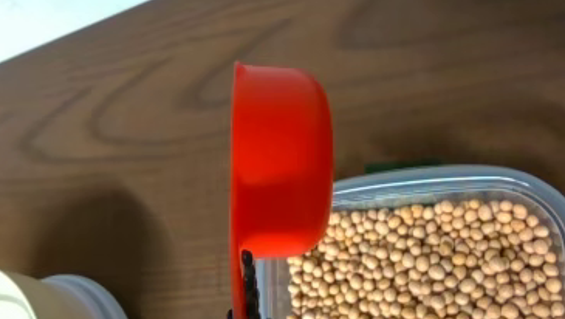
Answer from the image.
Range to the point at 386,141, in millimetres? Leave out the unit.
341
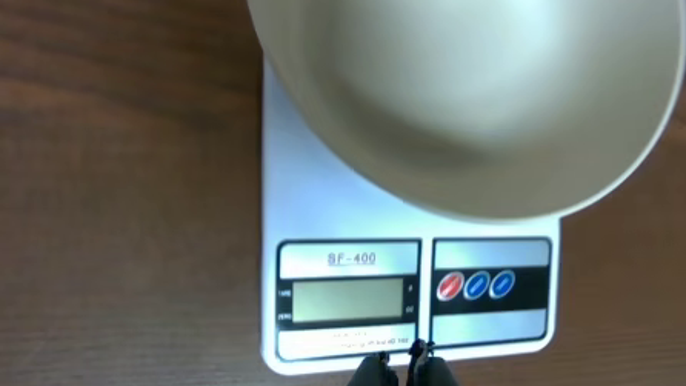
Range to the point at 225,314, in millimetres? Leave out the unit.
237
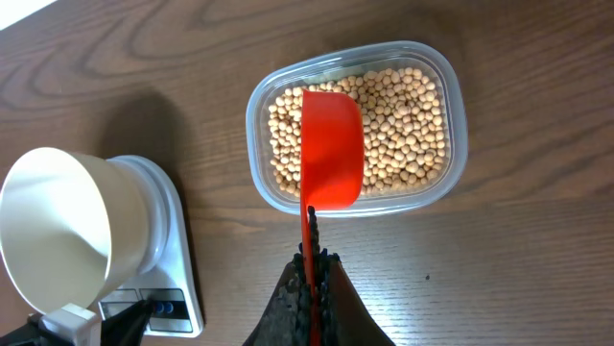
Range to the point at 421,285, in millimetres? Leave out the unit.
280
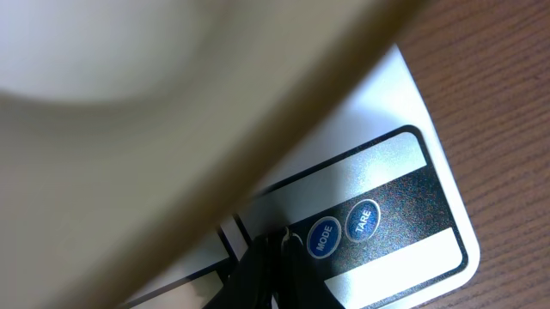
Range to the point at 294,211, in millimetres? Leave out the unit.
94
